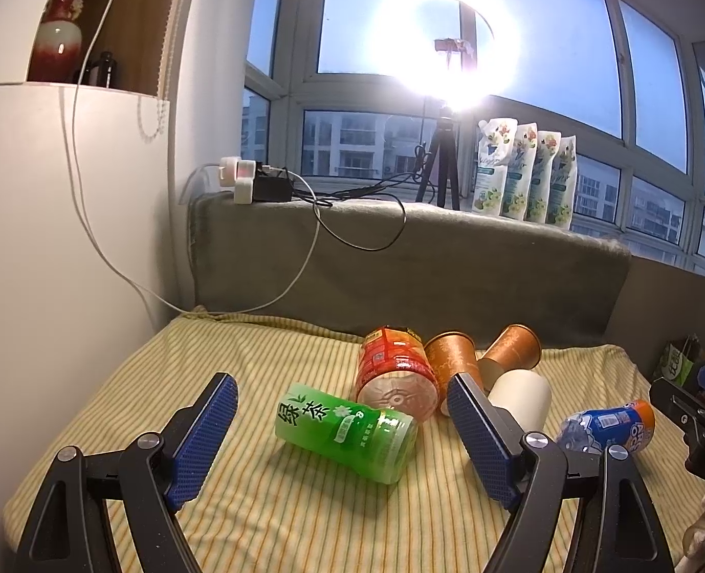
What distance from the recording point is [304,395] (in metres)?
0.27

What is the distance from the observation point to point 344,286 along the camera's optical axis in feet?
1.63

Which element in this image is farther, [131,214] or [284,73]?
[284,73]

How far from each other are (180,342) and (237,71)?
2.140 feet

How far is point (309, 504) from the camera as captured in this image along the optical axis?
21.1cm

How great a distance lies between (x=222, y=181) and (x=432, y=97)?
403 millimetres

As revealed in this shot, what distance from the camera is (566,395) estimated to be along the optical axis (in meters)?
0.34

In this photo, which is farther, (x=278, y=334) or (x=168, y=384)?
(x=278, y=334)

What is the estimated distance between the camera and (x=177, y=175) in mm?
486

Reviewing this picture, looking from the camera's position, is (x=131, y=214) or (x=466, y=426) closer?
(x=466, y=426)

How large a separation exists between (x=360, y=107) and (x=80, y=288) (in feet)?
3.69

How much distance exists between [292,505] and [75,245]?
0.39 meters

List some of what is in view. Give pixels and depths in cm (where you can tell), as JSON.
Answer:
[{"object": "green cup", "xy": [349, 430], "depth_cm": 23.4}, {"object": "yellow striped cloth", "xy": [298, 525], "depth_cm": 19.1}, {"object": "blue cup", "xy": [604, 425]}, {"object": "red cup", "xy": [395, 376], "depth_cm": 27.5}, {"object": "white cup", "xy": [523, 397], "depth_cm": 25.3}, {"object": "white cabinet", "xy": [42, 259]}]

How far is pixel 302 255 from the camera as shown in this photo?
1.596 ft

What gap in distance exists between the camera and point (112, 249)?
1.173 ft

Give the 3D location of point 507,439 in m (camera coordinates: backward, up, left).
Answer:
(-0.071, -0.041, -0.042)

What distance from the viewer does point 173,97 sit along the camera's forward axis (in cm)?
41.9

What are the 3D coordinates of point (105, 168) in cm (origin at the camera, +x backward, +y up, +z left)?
(-31.2, 16.6, 33.8)
